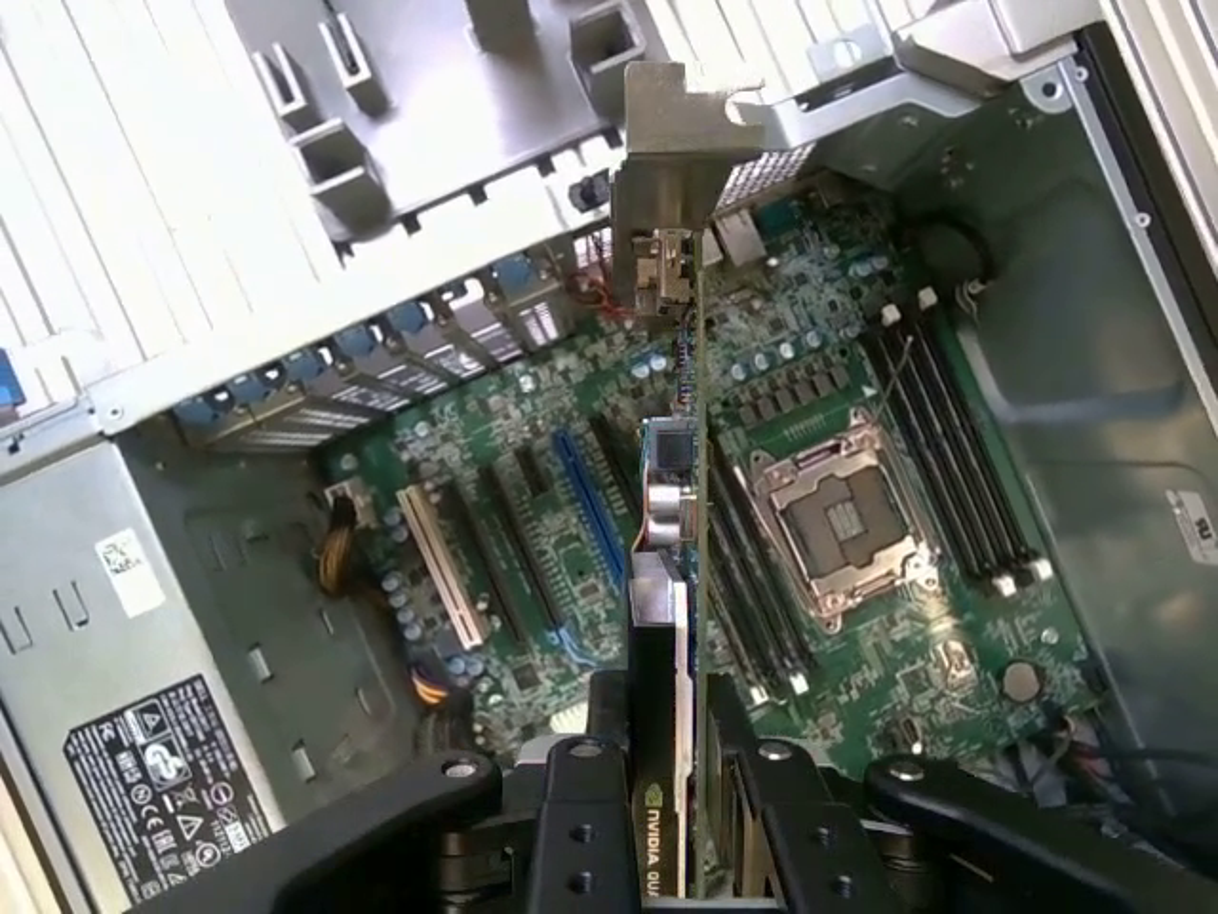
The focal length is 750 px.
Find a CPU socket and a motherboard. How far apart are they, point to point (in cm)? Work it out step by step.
CPU socket: pixel (840, 513), depth ~ 38.3 cm
Motherboard: pixel (889, 610), depth ~ 38.5 cm
Gap in the image plane ~ 5.6 cm
Depth gap = 38.5 - 38.3 = 0.2 cm
Total distance = sqrt(gap in the image plane**2 + depth gap**2) = sqrt(5.6**2 + 0.2**2) = 5.6 cm
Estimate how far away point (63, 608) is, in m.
0.237
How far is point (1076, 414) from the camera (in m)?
0.322
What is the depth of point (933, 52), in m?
0.238
